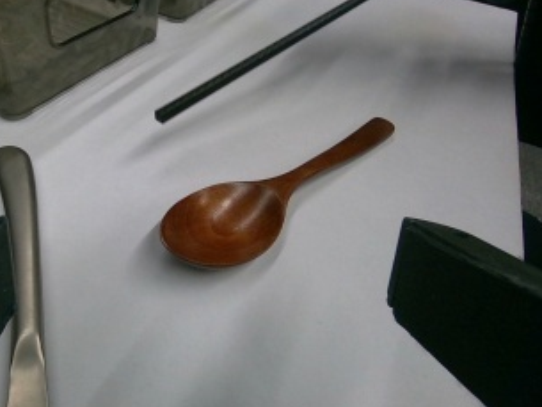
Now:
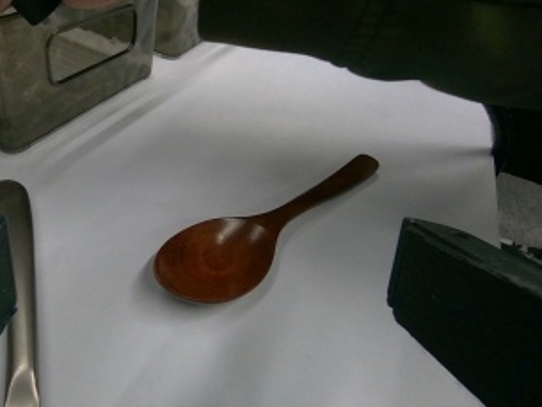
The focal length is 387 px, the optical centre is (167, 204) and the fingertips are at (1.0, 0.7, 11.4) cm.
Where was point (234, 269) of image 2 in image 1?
[243, 234]
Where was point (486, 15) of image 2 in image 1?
out of view
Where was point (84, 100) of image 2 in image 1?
[87, 65]
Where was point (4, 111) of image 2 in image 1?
[4, 75]
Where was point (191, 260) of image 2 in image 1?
[198, 225]
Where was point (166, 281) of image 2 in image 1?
[172, 246]
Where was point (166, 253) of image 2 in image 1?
[172, 217]
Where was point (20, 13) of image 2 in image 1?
out of view
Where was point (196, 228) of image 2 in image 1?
[203, 192]
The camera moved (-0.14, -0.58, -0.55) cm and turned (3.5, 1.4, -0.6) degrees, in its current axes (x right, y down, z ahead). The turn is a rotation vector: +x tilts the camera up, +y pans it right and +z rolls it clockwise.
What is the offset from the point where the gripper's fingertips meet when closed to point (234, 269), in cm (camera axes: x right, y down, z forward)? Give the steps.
In image 1: (243, 234)
Lens distortion: small
Corrected for the turn = (243, 234) rotated by (-3.5, -1.4, 0.6) degrees = (233, 258)
Parallax in y = 258 - 269 = -11 px
Pixels from centre = 258 - 204 = 54 px
Depth = (focal length · move down - pixels from centre · move ahead) / parallax = (387 · (-0.58) - 54 · (-0.55)) / (-11) = (-224.46 - (-29.7)) / (-11) = -194.76 / (-11) = 17.7 cm
Right of the camera = (x - centre x) · depth / focal length = (234 - 167) · 17.7 / 387 = 3.1 cm
Down from the camera = (y - centre y) · depth / focal length = (269 - 204) · 17.7 / 387 = 3.0 cm
Offset = (right, down, depth) - fingertips = (3.1, 3.0, 17.7) - (1.0, 0.7, 11.4) = (2.1, 2.3, 6.3) cm
Between the fingers? no
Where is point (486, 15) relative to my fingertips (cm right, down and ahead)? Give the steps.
In image 1: out of view, so can't triangulate
Depth ≈ 16.4 cm
Right of the camera = (x - centre x) · depth / focal length = (486 - 167) · 16.4 / 387 = 13.5 cm
Down from the camera = (y - centre y) · depth / focal length = (15 - 204) · 16.4 / 387 = -8.0 cm
Offset = (right, down, depth) - fingertips = (13.5, -8.0, 16.4) - (1.0, 0.7, 11.4) = (12.5, -8.7, 5.0) cm
Between the fingers? no
